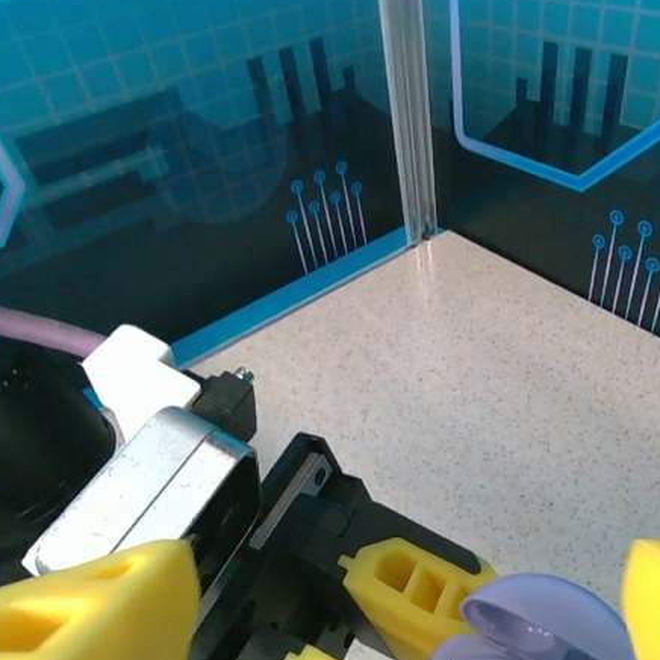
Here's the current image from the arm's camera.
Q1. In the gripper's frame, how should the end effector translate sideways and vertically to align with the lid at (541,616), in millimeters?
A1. To center the lid at (541,616) on the tool axis, the gripper moves 30 millimeters to the right and 41 millimeters down.

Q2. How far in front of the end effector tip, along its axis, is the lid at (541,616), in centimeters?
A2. Close to 2.5 centimeters.

